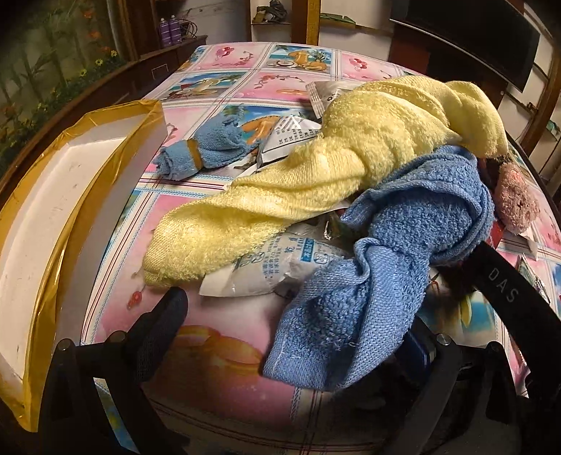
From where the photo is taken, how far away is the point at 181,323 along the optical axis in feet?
0.309

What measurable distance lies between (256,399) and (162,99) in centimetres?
38.1

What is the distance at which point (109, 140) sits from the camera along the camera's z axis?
0.200 metres

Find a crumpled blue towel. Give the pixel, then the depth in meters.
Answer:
[392,262], 0.080 meters

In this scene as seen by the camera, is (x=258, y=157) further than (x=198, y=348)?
Yes

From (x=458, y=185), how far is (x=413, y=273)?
0.137ft

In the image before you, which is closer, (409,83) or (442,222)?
(442,222)

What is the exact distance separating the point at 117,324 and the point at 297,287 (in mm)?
111

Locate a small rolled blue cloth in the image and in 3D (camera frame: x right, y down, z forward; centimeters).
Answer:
(207, 150), at (-5.5, -5.9, 15.7)

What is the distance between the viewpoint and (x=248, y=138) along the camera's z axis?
196 millimetres

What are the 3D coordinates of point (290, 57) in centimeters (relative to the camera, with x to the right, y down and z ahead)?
(1.9, -34.3, 35.3)

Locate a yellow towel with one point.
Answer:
(319,183)

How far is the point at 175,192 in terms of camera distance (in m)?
0.158

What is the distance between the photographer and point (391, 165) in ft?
0.300

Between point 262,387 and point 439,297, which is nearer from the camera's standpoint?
point 262,387

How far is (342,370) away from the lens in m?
0.077

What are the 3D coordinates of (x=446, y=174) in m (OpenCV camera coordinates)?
(0.069, -0.022, 0.073)

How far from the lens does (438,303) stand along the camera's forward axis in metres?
0.108

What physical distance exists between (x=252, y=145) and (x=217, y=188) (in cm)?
5.3

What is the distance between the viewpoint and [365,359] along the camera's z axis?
0.216ft
